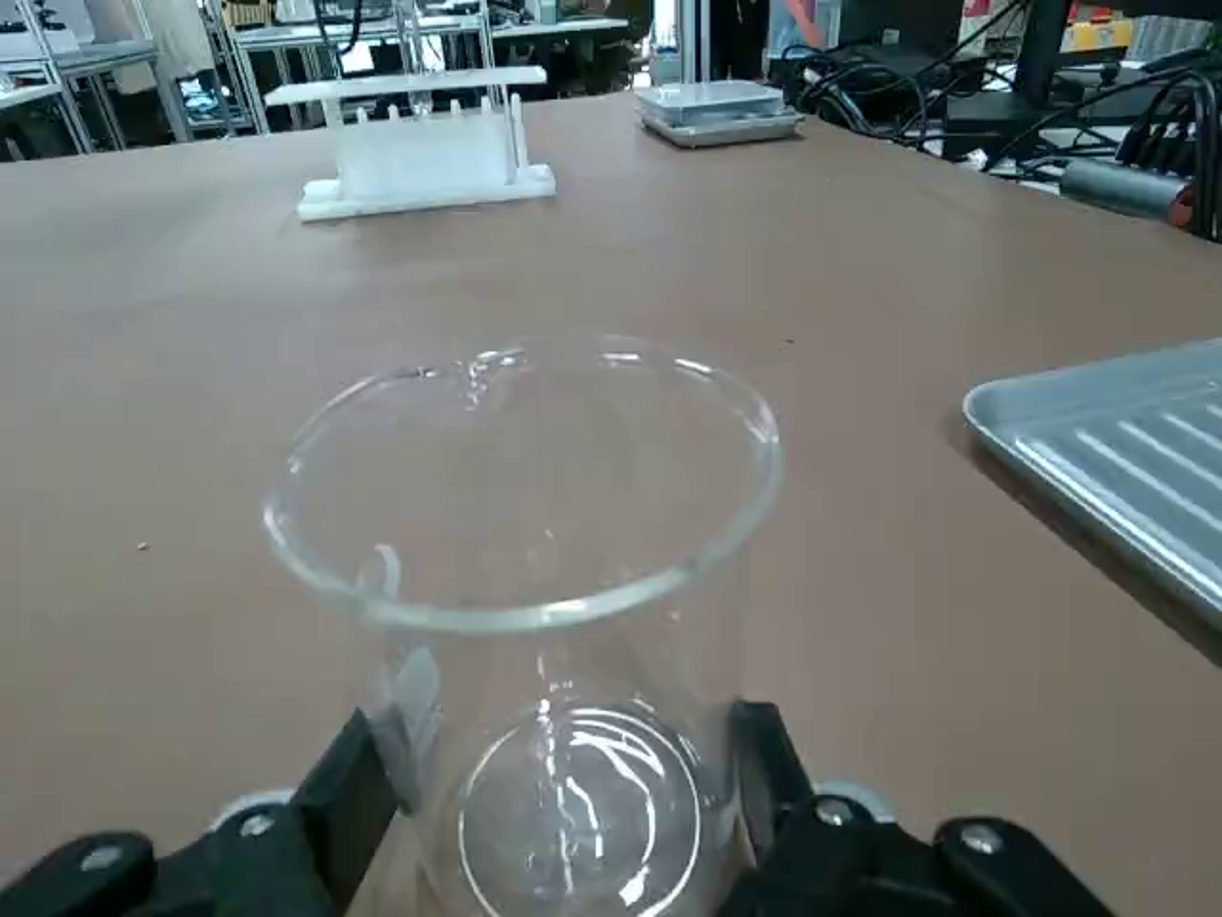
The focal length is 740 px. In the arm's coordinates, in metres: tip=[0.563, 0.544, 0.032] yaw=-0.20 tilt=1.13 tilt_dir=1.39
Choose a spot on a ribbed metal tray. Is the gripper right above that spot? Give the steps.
Ribbed metal tray: pixel (1117, 434)
Spot straight below the gripper: (581, 781)
Offset right in the image ≈ 0.199 m
Offset up in the image ≈ 0.138 m
Image right, in the arm's axes = (cos(yaw), sin(yaw)) = (cos(-0.20), sin(-0.20)) = (0.980, -0.199)
Image up, in the arm's axes = (-sin(yaw), cos(yaw)) = (0.199, 0.980)
Move = offset right · image right + offset up · image up = 0.199 · (0.980, -0.199) + 0.138 · (0.199, 0.980) = (0.222, 0.096) m
Goal = tip + move = (0.563, 0.544) + (0.222, 0.096) = (0.785, 0.640) m
Length of the move = √(0.222² + 0.096²) = 0.242 m
Lined up (within 0.02 m)? 0.242 ≥ 0.02, so no
